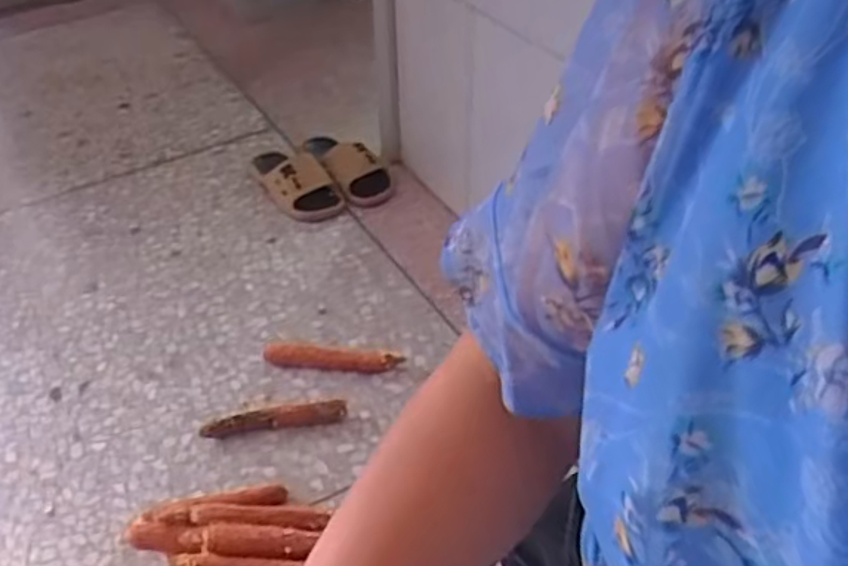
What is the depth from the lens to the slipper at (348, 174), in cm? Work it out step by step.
Edges: (322, 136), (381, 203)
Physical size across the view ≈ 18.3 cm
Size in the image = √((381 − 322)² + (203 − 136)²) = 89 px
Focal length ≈ 830 px
Distance = focal length × physical size ÷ size in the image = 830 × 18.3 ÷ 89 = 170.7 cm
